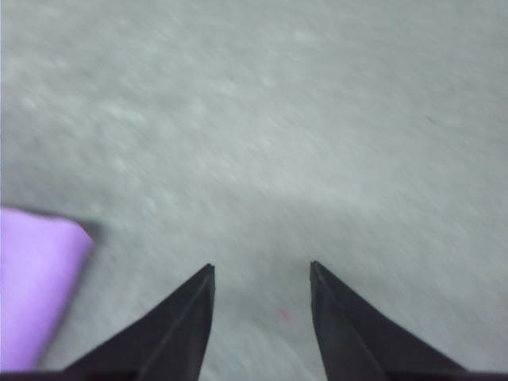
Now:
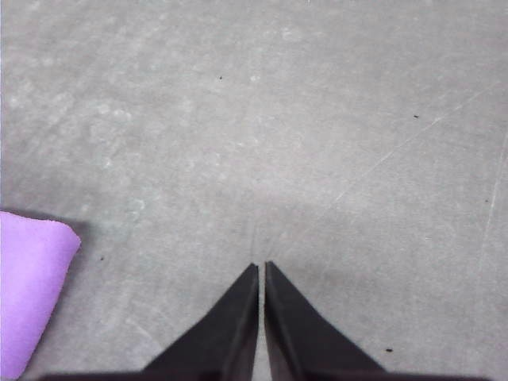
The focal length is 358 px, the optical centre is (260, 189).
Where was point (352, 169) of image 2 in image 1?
[364, 171]
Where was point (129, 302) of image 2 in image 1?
[139, 302]
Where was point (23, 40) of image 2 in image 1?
[39, 43]
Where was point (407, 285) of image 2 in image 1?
[420, 290]
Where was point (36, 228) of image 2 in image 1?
[48, 227]
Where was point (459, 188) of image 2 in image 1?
[474, 192]
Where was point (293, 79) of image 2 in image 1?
[304, 81]
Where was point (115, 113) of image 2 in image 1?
[127, 115]
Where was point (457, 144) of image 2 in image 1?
[472, 147]
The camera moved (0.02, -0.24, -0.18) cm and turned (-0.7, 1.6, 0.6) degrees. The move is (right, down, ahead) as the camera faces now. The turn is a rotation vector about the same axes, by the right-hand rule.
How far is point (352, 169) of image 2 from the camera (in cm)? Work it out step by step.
In image 1: (364, 171)
Lens distortion: small
Corrected for the turn = (364, 171) rotated by (0.7, -1.6, -0.6) degrees = (353, 166)
Disparity in y = 166 − 169 = -3 px, too small to triangulate
Estimated depth ≈ 36.2 cm
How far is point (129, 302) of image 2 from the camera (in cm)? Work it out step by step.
In image 1: (139, 302)
Lens distortion: small
Corrected for the turn = (139, 302) rotated by (0.7, -1.6, -0.6) degrees = (129, 300)
Disparity in y = 300 − 302 = -2 px, too small to triangulate
Estimated depth ≈ 29.8 cm
